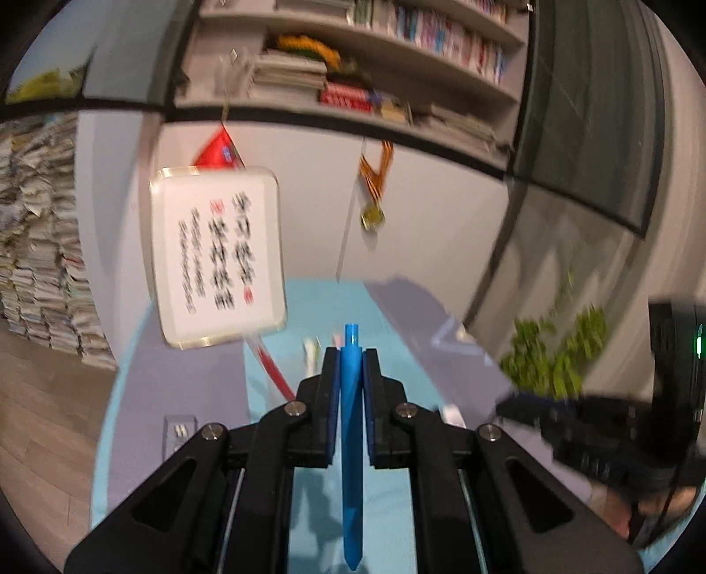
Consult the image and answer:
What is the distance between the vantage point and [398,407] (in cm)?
7.9

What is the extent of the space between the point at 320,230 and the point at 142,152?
51.0 centimetres

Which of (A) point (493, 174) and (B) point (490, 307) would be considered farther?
(B) point (490, 307)

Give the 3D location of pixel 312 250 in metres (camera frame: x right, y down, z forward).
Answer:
(-0.114, -0.101, 0.717)

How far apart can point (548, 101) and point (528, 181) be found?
1.161ft

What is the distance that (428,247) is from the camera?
2.644 feet

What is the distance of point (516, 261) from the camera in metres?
0.866

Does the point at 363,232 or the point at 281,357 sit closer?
the point at 281,357

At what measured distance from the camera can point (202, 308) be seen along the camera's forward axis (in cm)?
33.0

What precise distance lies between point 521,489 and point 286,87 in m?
0.771

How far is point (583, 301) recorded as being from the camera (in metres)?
0.582

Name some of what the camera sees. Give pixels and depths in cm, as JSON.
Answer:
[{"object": "blue pen", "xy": [352, 442], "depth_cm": 10.0}]

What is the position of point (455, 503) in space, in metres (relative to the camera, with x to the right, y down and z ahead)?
(0.021, 0.046, 0.041)

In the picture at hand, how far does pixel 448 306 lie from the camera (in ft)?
3.153

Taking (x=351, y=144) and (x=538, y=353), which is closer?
(x=538, y=353)

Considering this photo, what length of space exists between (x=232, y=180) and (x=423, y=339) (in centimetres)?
40.2

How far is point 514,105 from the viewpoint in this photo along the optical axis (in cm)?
65.1

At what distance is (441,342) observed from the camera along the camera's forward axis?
458 mm
